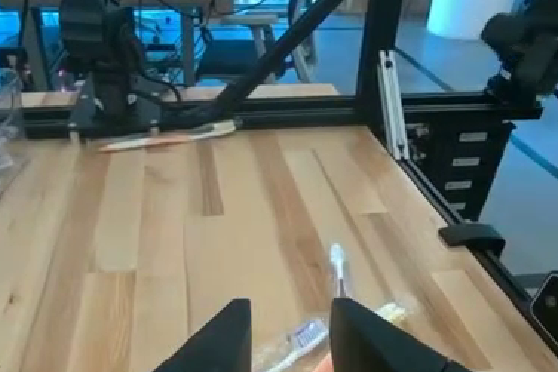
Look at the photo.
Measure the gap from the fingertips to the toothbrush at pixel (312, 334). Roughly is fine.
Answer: ~0.27 meters.
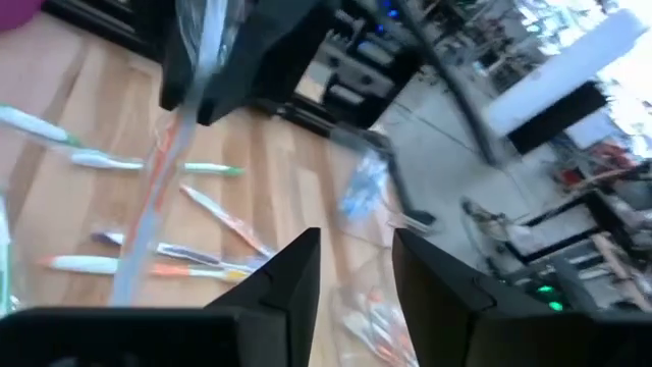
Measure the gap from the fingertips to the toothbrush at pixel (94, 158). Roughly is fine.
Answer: ~0.34 meters.
